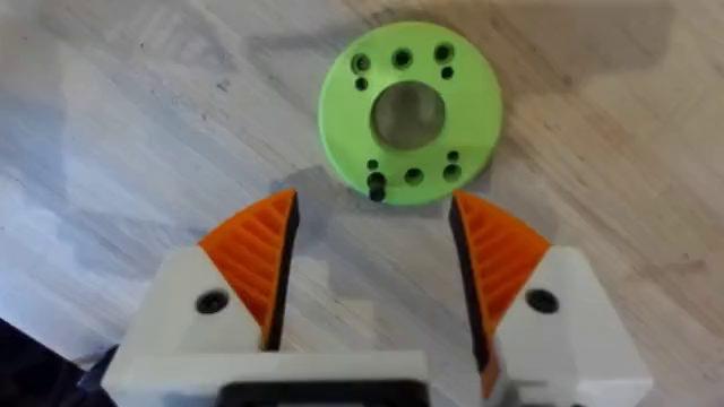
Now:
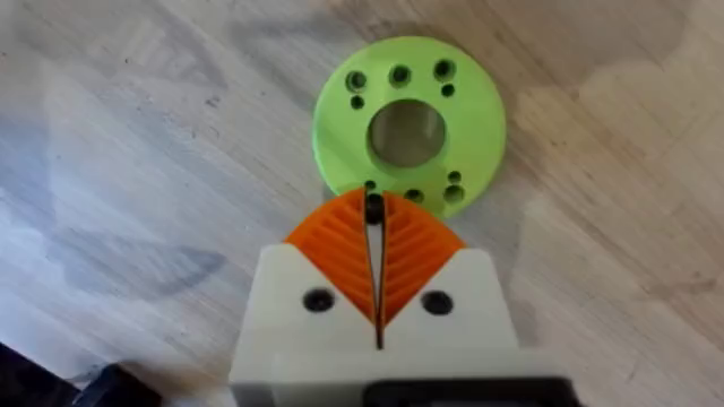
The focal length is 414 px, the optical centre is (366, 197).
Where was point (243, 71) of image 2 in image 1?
[253, 56]
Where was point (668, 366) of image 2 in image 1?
[659, 347]
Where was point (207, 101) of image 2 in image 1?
[218, 84]
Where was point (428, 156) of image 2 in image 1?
[429, 136]
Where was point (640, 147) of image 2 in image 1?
[630, 130]
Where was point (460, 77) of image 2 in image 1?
[459, 60]
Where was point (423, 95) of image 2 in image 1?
[424, 77]
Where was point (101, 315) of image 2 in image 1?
[109, 297]
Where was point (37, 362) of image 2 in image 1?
[45, 344]
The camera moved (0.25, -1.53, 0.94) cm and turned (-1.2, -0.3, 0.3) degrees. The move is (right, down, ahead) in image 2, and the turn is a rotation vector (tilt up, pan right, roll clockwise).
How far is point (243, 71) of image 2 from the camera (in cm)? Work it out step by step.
Same point in image 1: (253, 56)
Lens distortion: small
Without the rotation = (253, 56) rotated by (1.2, 0.3, -0.3) degrees = (254, 47)
Parallax in y = 47 − 71 = -24 px
Pixels from centre = 47 − 197 = -150 px
Depth = (focal length × move down − pixels from centre × move ahead) / parallax = (414 × (-1.53) − (-150) × 0.94) / (-24) = (-633.42 − (-141)) / (-24) = -492.42 / (-24) = 20.5 cm
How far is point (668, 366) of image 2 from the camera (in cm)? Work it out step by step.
Same point in image 1: (659, 347)
Lens distortion: small
Without the rotation = (659, 347) rotated by (1.2, 0.3, -0.3) degrees = (661, 336)
Parallax in y = 336 − 366 = -30 px
Pixels from centre = 336 − 197 = 139 px
Depth = (focal length × move down − pixels from centre × move ahead) / parallax = (414 × (-1.53) − 139 × 0.94) / (-30) = (-633.42 − 130.66) / (-30) = -764.08 / (-30) = 25.5 cm
